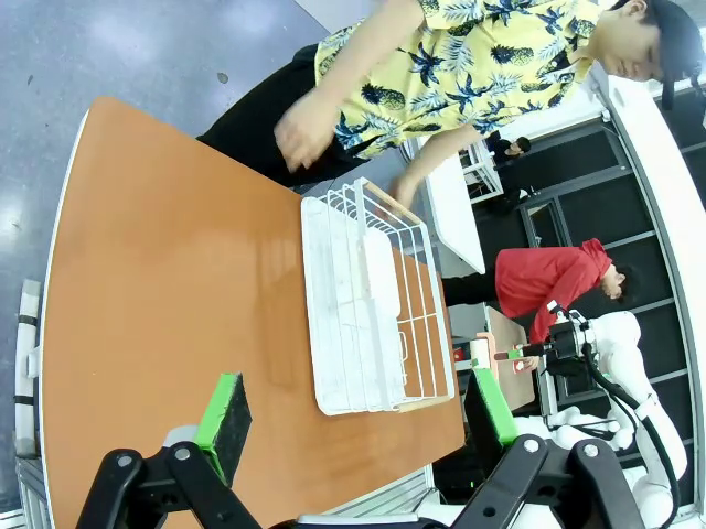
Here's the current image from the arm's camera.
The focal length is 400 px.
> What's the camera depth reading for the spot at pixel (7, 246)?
0.874m
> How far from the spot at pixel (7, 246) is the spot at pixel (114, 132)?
0.835m
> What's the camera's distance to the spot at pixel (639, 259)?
3.299m
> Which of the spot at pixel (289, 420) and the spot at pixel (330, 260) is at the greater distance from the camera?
the spot at pixel (330, 260)
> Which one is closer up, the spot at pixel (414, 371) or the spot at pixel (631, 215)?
the spot at pixel (414, 371)
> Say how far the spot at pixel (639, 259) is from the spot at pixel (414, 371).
3.579m
